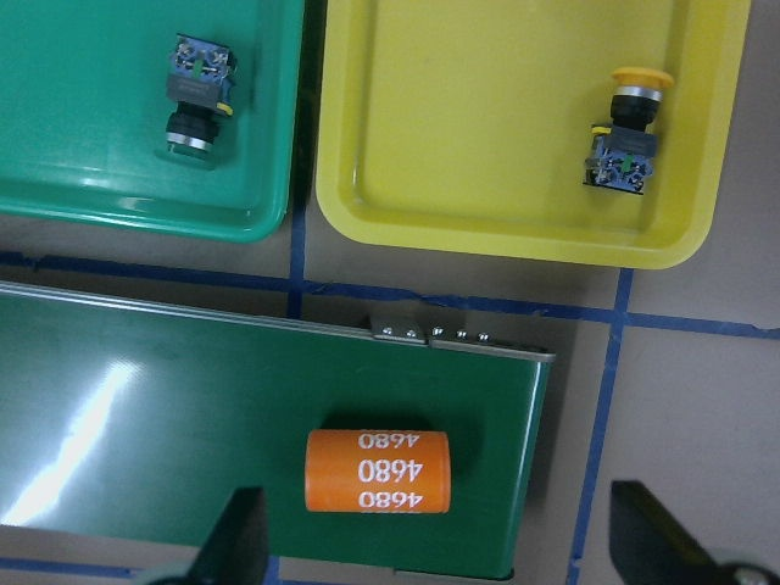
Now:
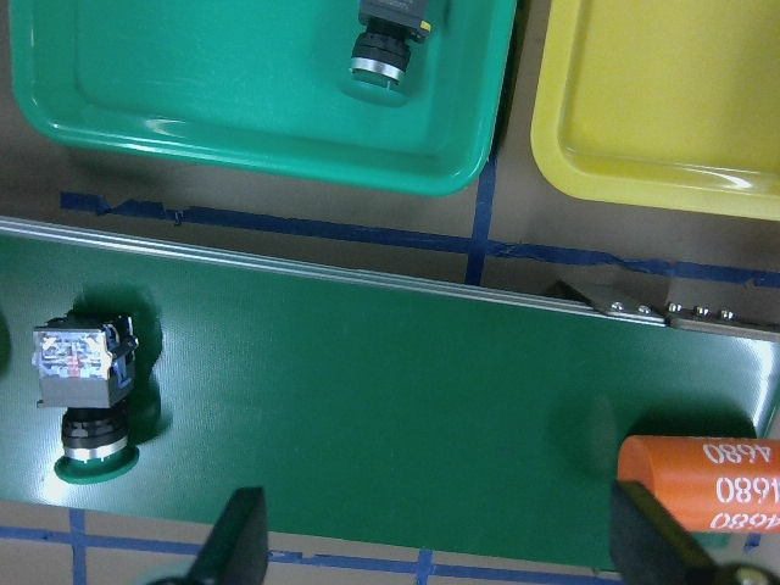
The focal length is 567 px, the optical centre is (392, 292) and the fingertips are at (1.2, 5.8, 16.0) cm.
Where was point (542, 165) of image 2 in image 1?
[329, 215]
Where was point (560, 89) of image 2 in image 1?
[336, 152]
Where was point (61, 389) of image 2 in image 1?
out of view
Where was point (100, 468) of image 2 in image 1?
out of view
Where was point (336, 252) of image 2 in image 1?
[170, 292]
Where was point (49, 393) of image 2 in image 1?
out of view
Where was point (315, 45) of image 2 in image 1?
[144, 123]
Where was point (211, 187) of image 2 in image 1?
[64, 239]
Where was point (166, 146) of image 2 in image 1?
[15, 205]
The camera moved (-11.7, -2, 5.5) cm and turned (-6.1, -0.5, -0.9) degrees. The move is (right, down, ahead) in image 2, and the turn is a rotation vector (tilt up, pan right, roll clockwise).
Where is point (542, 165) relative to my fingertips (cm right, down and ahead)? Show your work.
Match in image 1: (329, 215)
Lens distortion: small
Without the rotation = (329, 215) rotated by (6.1, 0.5, 0.9) degrees = (334, 152)
Parallax in x = 334 - 542 = -208 px
Pixels from centre = 334 - 392 = -58 px
Depth = (focal length × move right - pixels from centre × move ahead) / parallax = (567 × (-11.7) - (-58) × 5.5) / (-208) = (-6633.9 - (-319)) / (-208) = -6314.9 / (-208) = 30.4 cm
Right of the camera = (x - centre x) × depth / focal length = (542 - 392) × 30.4 / 567 = 8.0 cm
Down from the camera = (y - centre y) × depth / focal length = (165 - 292) × 30.4 / 567 = -6.8 cm
Offset = (right, down, depth) - fingertips = (8.0, -6.8, 30.4) - (1.2, 5.8, 16.0) = (6.8, -12.6, 14.4) cm
Would closing now pinch that exact spot? no
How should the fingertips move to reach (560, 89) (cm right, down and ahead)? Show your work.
Match in image 1: (336, 152)
Lens distortion: small
Without the rotation = (336, 152) rotated by (6.1, 0.5, 0.9) degrees = (342, 85)
Parallax in x = 342 - 560 = -218 px
Pixels from centre = 342 - 392 = -50 px
Depth = (focal length × move right - pixels from centre × move ahead) / parallax = (567 × (-11.7) - (-50) × 5.5) / (-218) = (-6633.9 - (-275)) / (-218) = -6358.9 / (-218) = 29.2 cm
Right of the camera = (x - centre x) × depth / focal length = (560 - 392) × 29.2 / 567 = 8.7 cm
Down from the camera = (y - centre y) × depth / focal length = (89 - 292) × 29.2 / 567 = -10.5 cm
Offset = (right, down, depth) - fingertips = (8.7, -10.5, 29.2) - (1.2, 5.8, 16.0) = (7.5, -16.3, 13.2) cm
Would closing now pinch that exact spot? no
